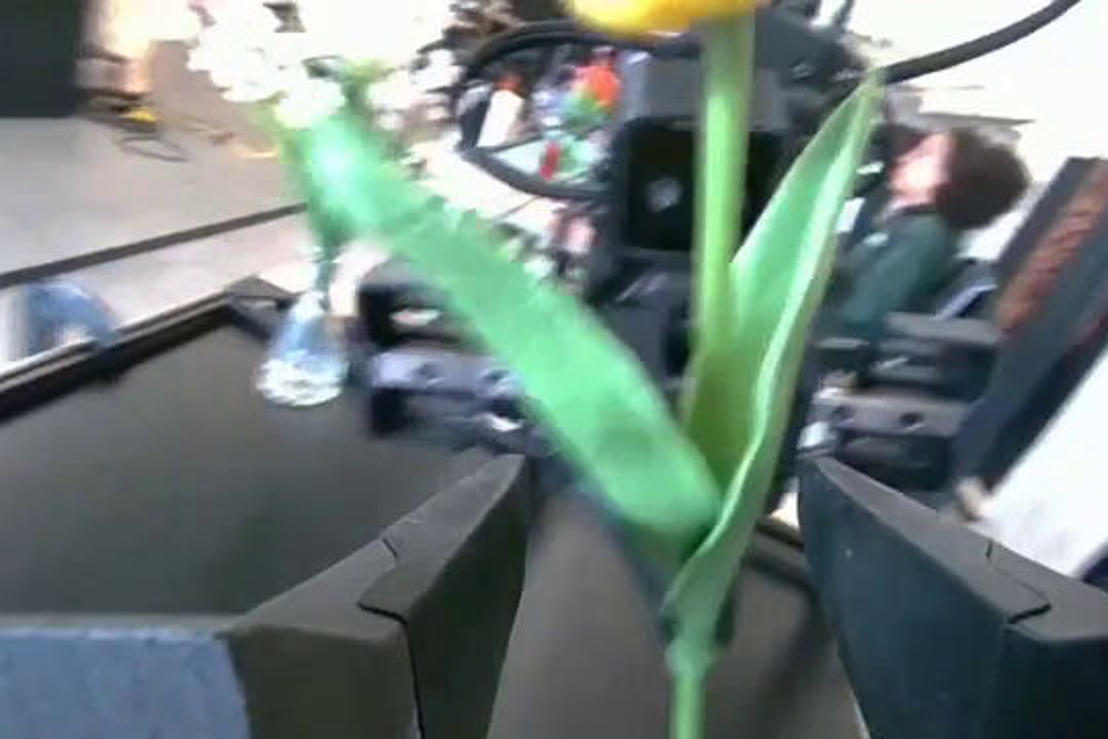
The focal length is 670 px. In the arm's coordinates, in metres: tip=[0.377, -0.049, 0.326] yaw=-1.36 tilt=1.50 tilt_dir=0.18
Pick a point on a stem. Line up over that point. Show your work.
Stem: at (706, 411)
Going straight down, the gripper lands at: (673, 491)
Error right in the picture ~ 0.003 m
Error up in the picture ~ 0.015 m
Picture right, in the arm's axes = (cos(yaw), sin(yaw)) = (cos(-1.36), sin(-1.36)) = (0.209, -0.978)
Picture up, in the arm's axes = (-sin(yaw), cos(yaw)) = (0.978, 0.209)
Move = error right * picture right + error up * picture up = 0.003 * (0.209, -0.978) + 0.015 * (0.978, 0.209) = (0.015, 0.000) m
Goal = tip + move = (0.377, -0.049) + (0.015, 0.000) = (0.392, -0.049) m
Length of the move = sqrt(0.015**2 + 0.000**2) = 0.015 m
Lined up already (within 0.02 m)? 0.015 < 0.02, so yes
